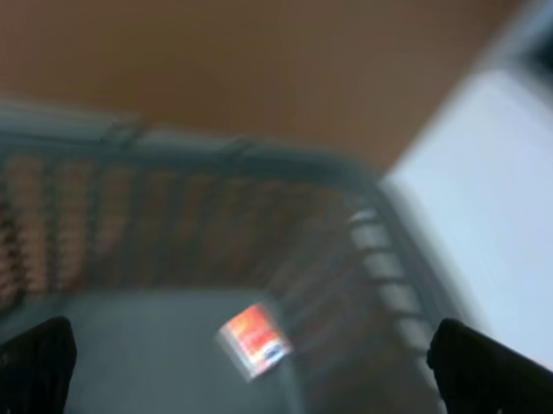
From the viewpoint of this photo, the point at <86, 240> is 364 mm away.
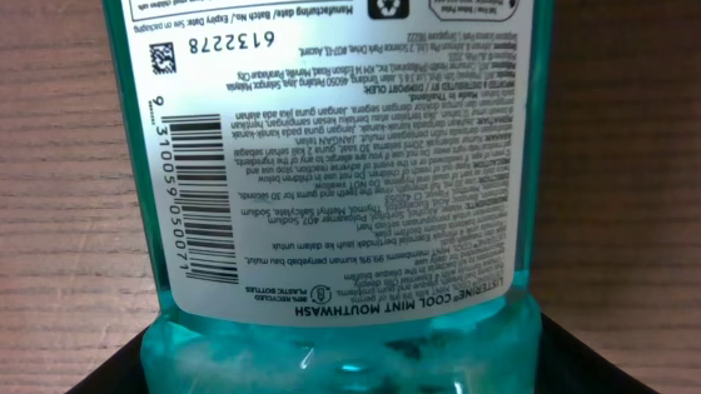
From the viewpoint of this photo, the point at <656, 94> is 88 mm away.
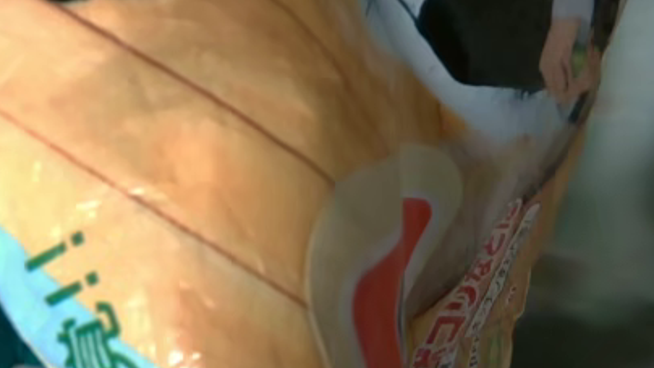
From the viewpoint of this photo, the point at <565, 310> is 207 mm away.
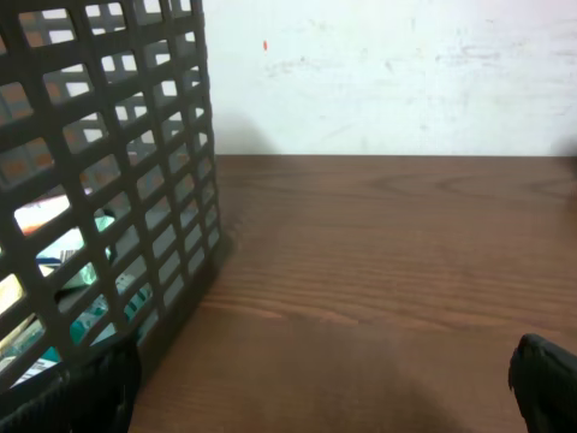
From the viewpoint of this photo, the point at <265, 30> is 553 mm away.
